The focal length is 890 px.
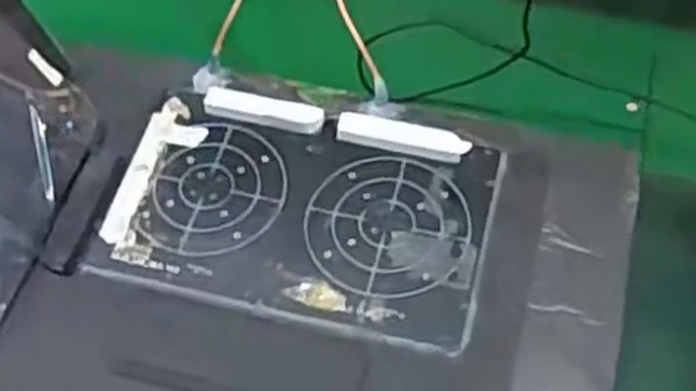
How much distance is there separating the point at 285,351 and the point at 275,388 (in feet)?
0.065

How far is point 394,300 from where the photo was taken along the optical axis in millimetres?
466

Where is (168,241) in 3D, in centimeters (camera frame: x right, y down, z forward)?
(-9.8, 2.5, 48.5)

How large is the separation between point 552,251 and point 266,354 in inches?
6.45

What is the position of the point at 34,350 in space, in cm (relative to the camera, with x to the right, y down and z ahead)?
(-16.1, 7.9, 44.9)

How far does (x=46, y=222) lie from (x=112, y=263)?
0.146ft

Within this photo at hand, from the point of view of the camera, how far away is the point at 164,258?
479 mm

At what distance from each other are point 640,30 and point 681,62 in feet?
0.147

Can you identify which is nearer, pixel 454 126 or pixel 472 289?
pixel 472 289

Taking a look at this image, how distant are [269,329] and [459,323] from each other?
3.87 inches

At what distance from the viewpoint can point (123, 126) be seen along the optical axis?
0.538m

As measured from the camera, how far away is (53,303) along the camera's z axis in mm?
463

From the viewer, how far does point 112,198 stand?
1.643 ft

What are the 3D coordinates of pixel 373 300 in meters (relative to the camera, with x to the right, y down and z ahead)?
(0.014, 0.055, 0.465)

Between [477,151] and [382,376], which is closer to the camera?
[382,376]

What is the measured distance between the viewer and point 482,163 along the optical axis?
0.510 meters

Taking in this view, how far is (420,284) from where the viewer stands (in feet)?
1.547

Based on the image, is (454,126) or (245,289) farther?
(454,126)

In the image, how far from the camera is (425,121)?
0.532 m

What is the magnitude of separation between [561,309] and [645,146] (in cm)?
16.7

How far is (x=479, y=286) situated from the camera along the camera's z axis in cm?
46.9
